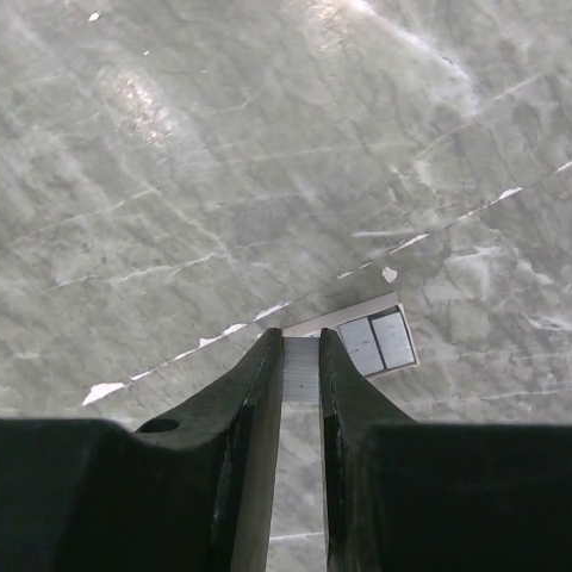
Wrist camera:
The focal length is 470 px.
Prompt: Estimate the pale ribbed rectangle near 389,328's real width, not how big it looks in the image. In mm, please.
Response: 12 mm

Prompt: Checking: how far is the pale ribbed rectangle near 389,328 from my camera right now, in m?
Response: 0.191 m

